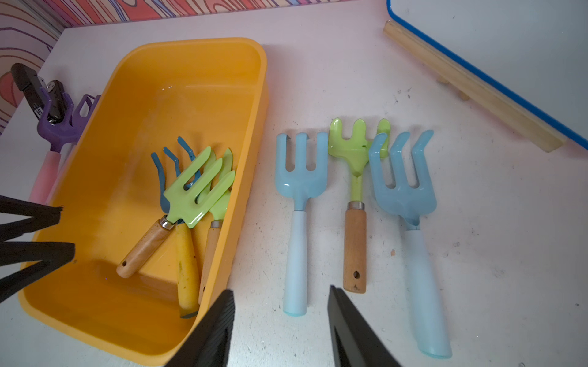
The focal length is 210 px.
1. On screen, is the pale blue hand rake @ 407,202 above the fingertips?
Yes
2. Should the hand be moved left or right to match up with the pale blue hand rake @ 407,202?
Right
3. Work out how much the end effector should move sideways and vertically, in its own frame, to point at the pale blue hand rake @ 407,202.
Right 135 millimeters; down 32 millimeters
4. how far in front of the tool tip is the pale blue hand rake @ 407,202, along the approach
134 millimeters
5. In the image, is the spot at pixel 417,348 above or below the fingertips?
Below
